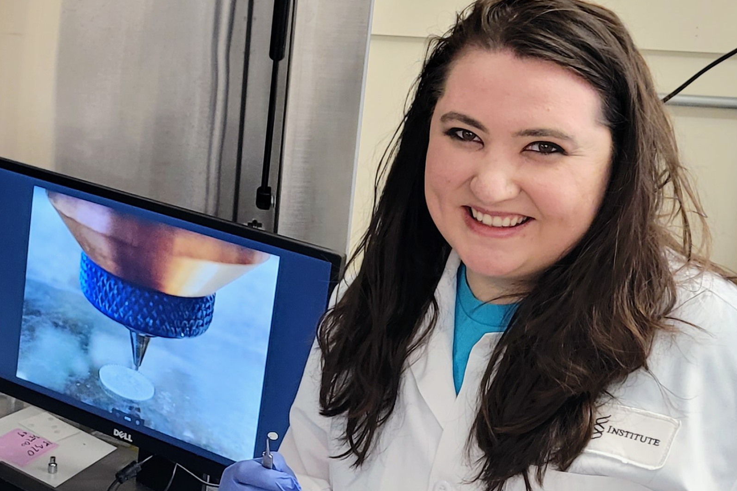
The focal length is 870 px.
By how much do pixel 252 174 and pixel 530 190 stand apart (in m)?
0.85

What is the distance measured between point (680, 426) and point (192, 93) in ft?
3.46

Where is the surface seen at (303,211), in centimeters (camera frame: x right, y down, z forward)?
(-12, -6, 154)

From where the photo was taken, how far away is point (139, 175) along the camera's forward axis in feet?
5.23

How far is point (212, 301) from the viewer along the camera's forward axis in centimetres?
113

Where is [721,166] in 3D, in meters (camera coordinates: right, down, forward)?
(0.71, -0.16, 1.74)

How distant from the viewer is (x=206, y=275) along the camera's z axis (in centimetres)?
112

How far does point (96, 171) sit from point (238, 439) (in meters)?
0.69

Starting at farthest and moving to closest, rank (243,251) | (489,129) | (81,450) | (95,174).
1. (95,174)
2. (81,450)
3. (243,251)
4. (489,129)

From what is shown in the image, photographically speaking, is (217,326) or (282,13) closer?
(217,326)

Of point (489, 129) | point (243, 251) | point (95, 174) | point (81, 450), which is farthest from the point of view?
point (95, 174)

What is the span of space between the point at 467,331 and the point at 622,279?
20cm

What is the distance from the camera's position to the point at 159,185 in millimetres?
1599

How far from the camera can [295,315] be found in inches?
42.7

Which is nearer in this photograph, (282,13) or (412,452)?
(412,452)

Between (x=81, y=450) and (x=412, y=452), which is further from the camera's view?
(x=81, y=450)

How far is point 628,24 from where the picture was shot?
1.70m

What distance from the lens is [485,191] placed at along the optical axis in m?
0.80

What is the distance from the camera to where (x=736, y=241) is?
1774 millimetres

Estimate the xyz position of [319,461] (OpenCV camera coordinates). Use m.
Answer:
(-0.06, 0.27, 1.08)

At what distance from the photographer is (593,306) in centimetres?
84

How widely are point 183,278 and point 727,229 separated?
116cm

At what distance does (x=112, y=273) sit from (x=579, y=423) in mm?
668
